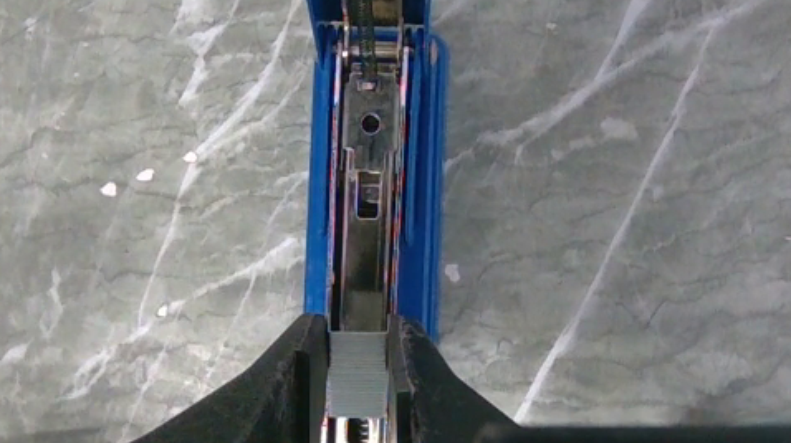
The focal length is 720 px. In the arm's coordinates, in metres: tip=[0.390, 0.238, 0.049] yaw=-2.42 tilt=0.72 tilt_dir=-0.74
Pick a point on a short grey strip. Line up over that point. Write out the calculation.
Short grey strip: at (359, 377)
Where the gripper would land: (362, 327)
Offset right in the image ≈ -0.001 m
Offset up in the image ≈ -0.011 m
Image right, in the arm's axes = (cos(yaw), sin(yaw)) = (cos(-2.42), sin(-2.42)) = (-0.751, -0.661)
Image up, in the arm's axes = (-sin(yaw), cos(yaw)) = (0.661, -0.751)
Move = offset right × image right + offset up × image up = -0.001 × (-0.751, -0.661) + (-0.011) × (0.661, -0.751) = (-0.007, 0.009) m
Goal = tip + move = (0.390, 0.238) + (-0.007, 0.009) = (0.383, 0.247) m
Length of the move = √((-0.007)² + 0.009²) = 0.011 m
Lined up before moving (within 0.02 m)? 0.011 < 0.02, so yes
